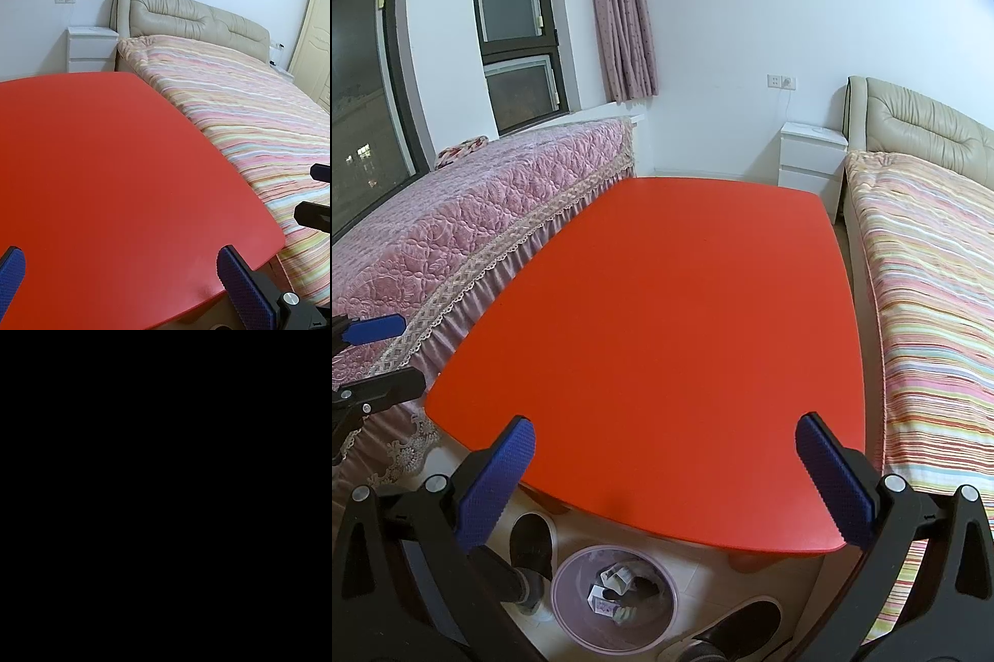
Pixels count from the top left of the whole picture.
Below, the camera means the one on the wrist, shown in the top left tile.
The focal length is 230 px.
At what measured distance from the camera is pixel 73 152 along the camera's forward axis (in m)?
0.399

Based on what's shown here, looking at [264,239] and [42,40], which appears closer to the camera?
[264,239]

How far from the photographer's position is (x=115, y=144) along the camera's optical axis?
44.7cm

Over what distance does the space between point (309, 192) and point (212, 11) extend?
187.4cm

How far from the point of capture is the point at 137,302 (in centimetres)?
23.5

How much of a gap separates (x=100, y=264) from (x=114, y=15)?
1903 mm

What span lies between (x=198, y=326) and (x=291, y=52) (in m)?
3.279

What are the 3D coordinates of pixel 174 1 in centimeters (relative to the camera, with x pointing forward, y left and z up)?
(161.1, -15.2, 136.9)

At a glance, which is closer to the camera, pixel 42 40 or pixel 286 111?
pixel 286 111

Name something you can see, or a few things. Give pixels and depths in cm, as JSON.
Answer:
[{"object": "red table", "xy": [104, 171], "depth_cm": 38.2}]

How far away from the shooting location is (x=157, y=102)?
0.645 meters

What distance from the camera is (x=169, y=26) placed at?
5.374ft

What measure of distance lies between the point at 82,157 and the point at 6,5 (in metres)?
1.836

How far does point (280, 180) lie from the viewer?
615 millimetres

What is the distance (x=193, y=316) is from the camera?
596 millimetres

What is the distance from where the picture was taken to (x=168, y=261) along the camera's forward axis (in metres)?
0.287

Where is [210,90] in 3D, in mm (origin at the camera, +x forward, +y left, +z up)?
(1041, -220, 345)

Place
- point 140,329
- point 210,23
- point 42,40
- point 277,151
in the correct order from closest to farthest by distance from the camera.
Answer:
point 140,329 < point 277,151 < point 42,40 < point 210,23
